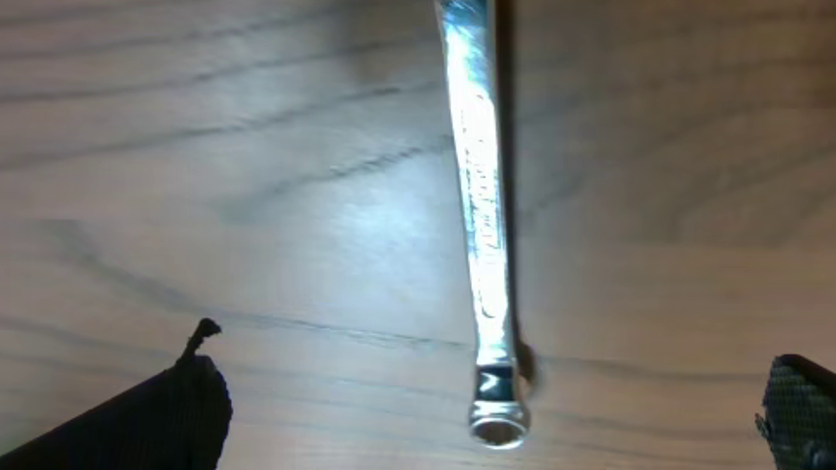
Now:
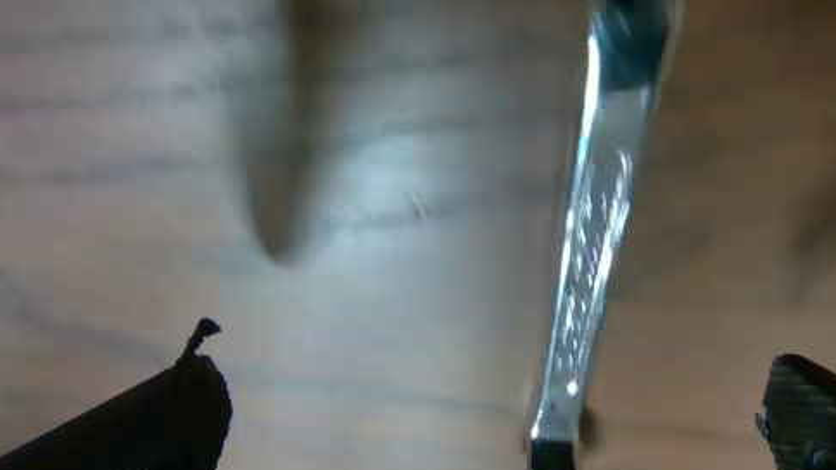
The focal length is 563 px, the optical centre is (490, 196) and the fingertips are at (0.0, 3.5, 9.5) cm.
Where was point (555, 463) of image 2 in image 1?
[496, 389]
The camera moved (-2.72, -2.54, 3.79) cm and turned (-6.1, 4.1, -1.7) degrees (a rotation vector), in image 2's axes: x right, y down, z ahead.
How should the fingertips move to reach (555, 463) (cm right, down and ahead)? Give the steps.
Match in image 1: (496, 389)
Lens distortion: small
With the camera's turn undone = (496, 389) rotated by (6.1, -4.1, 1.7) degrees = (451, 324)
Shift in y = 324 - 463 = -139 px
Pixels from centre = 324 - 196 = 128 px
Depth = (focal length * move down - pixels from centre * move ahead) / shift = (563 * (-2.54) - 128 * 3.79) / (-139) = (-1430.02 - 485.12) / (-139) = -1915.14 / (-139) = 13.8 cm
Right of the camera = (x - centre x) * depth / focal length = (555 - 490) * 13.8 / 563 = 1.6 cm
Down from the camera = (y - centre y) * depth / focal length = (463 - 196) * 13.8 / 563 = 6.5 cm
From the fingertips = (right, down, depth) - fingertips = (1.6, 6.5, 13.8) - (0.0, 3.5, 9.5) = (1.6, 3.0, 4.3) cm
If I closed now, would that point be between the fingertips? no
